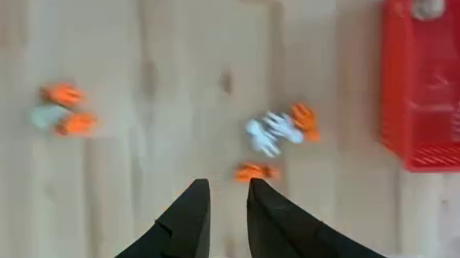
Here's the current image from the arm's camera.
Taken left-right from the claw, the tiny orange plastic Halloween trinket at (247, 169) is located 27 millimeters to the right.
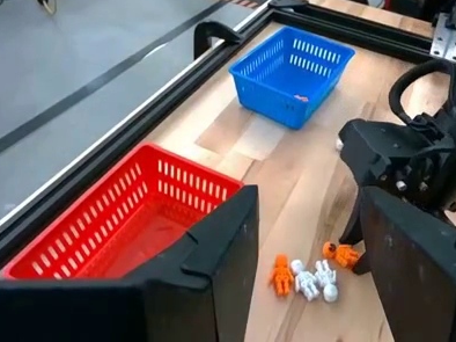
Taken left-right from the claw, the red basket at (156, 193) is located 131 millimeters to the left.
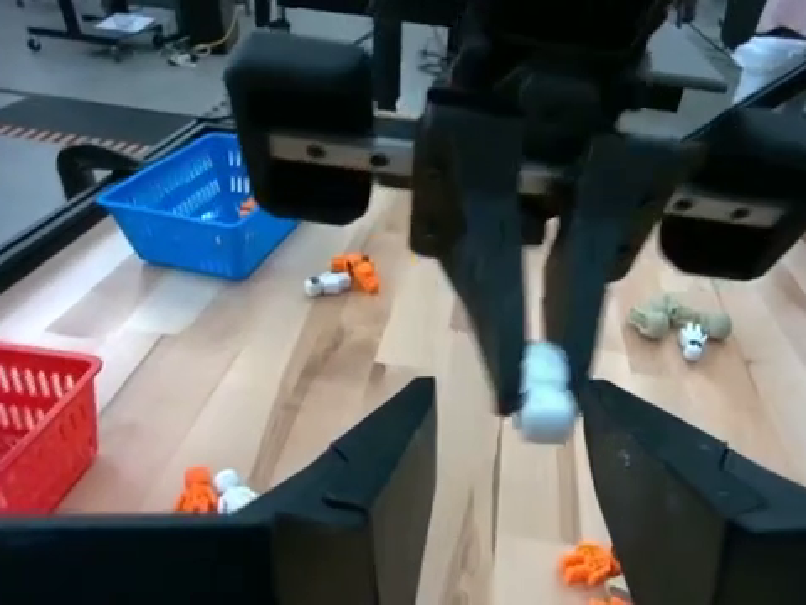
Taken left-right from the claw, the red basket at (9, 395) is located 243 millimeters to the left.
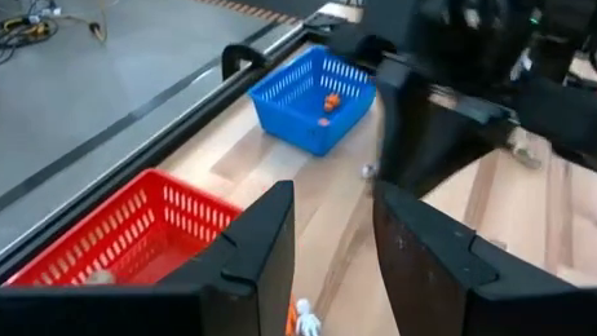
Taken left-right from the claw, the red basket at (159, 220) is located 142 millimeters to the left.
